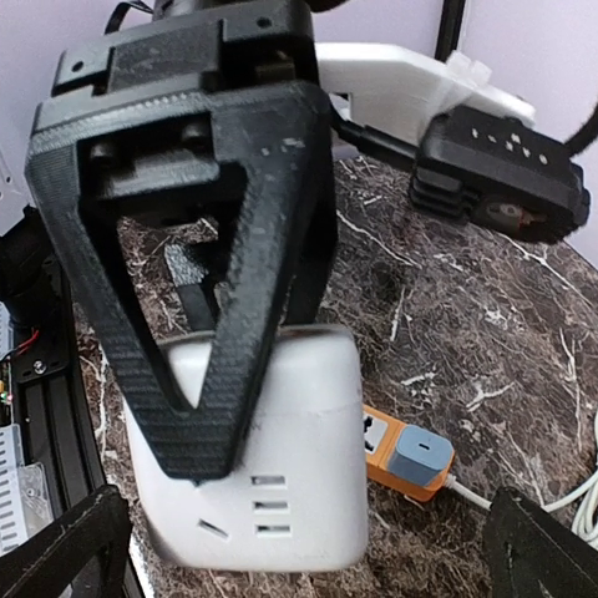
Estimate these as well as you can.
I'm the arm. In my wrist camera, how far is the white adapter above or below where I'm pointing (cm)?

0.7 cm up

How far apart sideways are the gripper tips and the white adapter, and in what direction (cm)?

0.5 cm left

